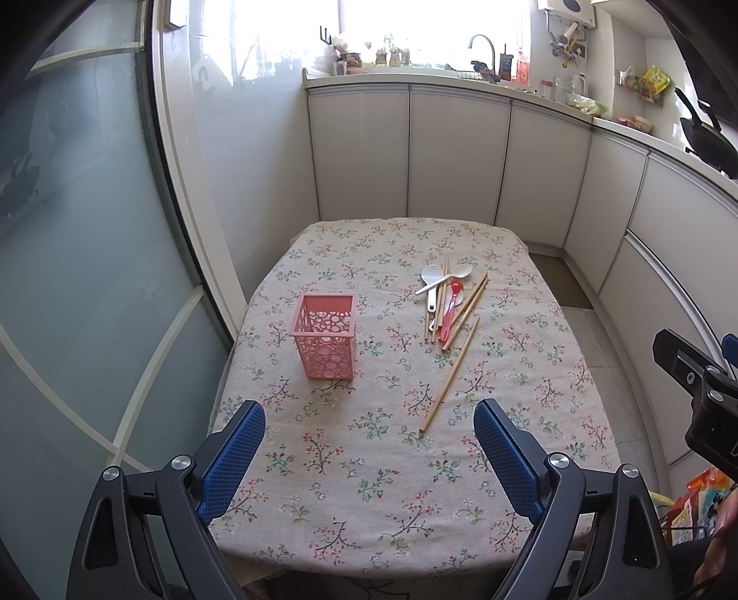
Depth of point (480, 123) minus depth of point (223, 201)?
Approximately 302 mm.
Checking: how far is point (467, 453) from my camera right now?
Maybe 318 mm.
Point (382, 357) and point (514, 512): which one is nearer to the camera?
Point (514, 512) is nearer the lens.
